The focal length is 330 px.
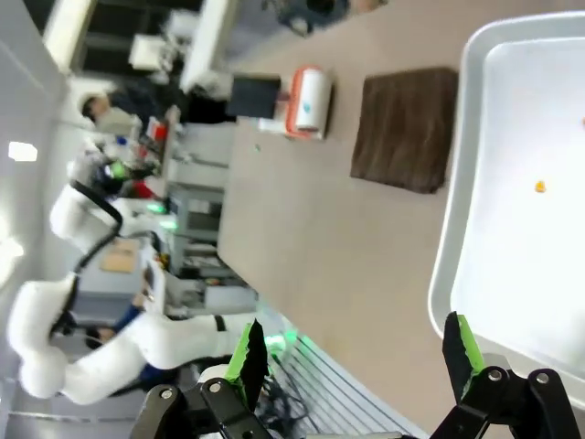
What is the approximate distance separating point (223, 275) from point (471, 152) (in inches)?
89.49

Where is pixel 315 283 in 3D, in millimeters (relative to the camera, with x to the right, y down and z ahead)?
(48, 91, 562)

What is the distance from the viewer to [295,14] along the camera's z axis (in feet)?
6.112

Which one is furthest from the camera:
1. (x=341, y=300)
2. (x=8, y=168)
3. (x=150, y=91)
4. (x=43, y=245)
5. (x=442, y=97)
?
(x=43, y=245)

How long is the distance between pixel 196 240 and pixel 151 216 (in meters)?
0.361

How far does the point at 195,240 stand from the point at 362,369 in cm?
198.3

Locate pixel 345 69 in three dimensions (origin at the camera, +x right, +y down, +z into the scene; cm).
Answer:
(10.2, -27.7, 52.9)

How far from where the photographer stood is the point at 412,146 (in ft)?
1.268

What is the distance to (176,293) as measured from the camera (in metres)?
2.350

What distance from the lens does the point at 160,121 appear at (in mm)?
2112

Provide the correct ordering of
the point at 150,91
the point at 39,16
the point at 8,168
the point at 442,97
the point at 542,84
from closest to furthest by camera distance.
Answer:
the point at 542,84
the point at 442,97
the point at 150,91
the point at 8,168
the point at 39,16

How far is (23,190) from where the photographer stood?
3614 mm

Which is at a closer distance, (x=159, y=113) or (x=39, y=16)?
(x=159, y=113)

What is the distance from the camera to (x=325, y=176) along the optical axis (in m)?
0.562

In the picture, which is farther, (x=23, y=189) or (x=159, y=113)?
(x=23, y=189)

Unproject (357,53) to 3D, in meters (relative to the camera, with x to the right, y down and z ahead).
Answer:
(0.119, -0.299, 0.504)

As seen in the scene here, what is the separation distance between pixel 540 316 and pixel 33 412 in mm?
4069

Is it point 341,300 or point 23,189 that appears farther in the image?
point 23,189

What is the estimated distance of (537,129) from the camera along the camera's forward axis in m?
0.255

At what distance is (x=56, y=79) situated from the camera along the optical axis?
424.2 centimetres

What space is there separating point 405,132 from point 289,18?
1.987 meters

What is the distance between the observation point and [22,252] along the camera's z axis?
371.2 cm

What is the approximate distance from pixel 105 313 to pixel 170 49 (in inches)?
176.39
